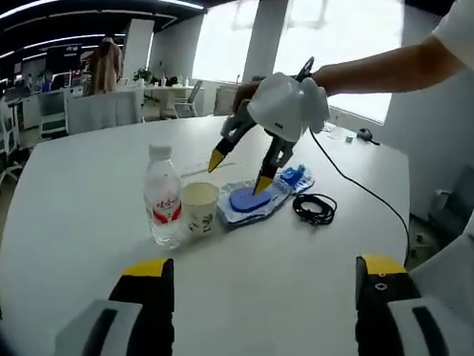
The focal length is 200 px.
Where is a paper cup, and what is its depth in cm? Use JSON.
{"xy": [200, 195], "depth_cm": 33.1}
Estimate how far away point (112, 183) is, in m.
0.401
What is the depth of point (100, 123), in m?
0.776
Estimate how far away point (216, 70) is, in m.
3.595
